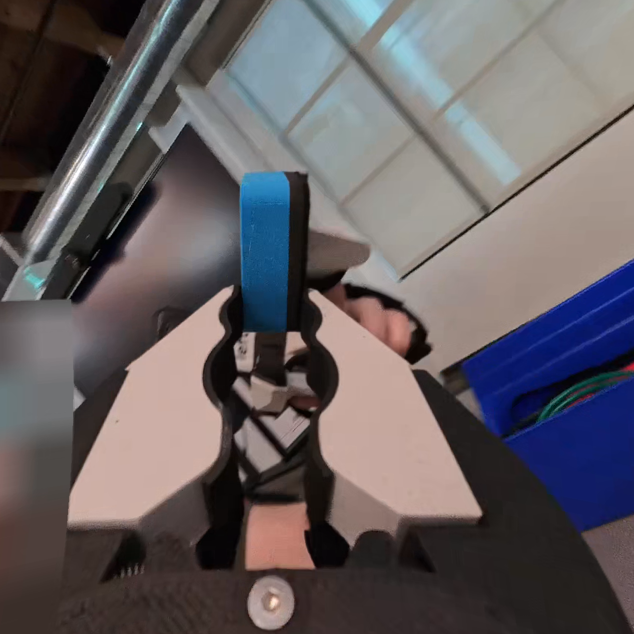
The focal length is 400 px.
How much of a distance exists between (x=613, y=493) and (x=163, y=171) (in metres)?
1.703

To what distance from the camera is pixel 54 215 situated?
9.319 feet

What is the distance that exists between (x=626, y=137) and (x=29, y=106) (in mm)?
3806

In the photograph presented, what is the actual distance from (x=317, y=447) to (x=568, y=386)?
50.0 centimetres

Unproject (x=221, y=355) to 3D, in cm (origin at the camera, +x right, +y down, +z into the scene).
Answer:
(-2.5, 1.0, 9.9)

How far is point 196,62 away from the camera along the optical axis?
9.546 ft

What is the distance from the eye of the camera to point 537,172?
101.24 inches

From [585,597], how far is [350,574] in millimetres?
32

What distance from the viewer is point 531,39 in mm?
2410

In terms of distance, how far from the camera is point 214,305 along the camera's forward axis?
0.116m

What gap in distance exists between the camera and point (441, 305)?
2.914m

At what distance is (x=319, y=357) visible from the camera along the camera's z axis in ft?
0.333

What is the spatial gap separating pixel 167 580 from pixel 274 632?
0.049 ft

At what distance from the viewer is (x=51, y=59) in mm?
2589

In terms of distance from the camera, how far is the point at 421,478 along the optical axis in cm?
7.1

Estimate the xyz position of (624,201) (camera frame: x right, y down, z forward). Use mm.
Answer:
(1676, -637, 2433)

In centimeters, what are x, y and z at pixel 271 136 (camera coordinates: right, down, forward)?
(-35.8, -131.9, 293.6)
